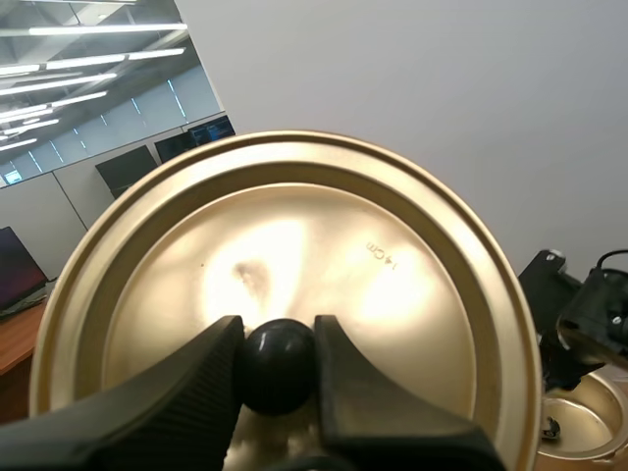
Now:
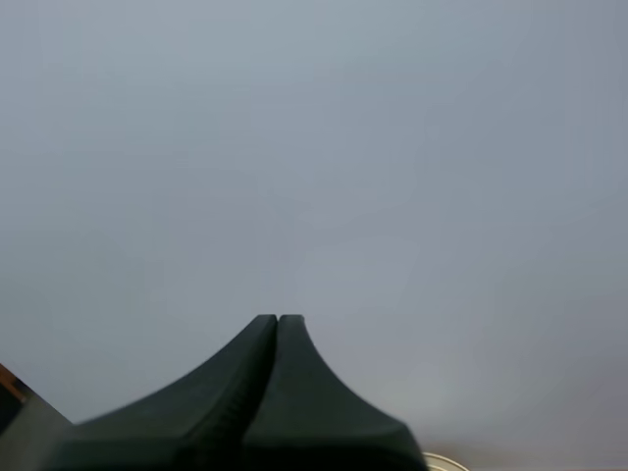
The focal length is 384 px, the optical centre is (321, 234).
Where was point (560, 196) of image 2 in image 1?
out of view
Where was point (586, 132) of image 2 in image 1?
out of view
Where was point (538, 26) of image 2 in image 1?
out of view
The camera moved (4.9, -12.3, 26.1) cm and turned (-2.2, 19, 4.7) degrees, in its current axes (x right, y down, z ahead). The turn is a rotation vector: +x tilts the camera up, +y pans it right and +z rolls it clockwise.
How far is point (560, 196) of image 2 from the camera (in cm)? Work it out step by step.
Match in image 1: out of view, so can't triangulate
Depth ≈ 24.9 cm
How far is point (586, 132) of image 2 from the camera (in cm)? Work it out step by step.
Match in image 1: out of view, so can't triangulate
Depth ≈ 22.5 cm
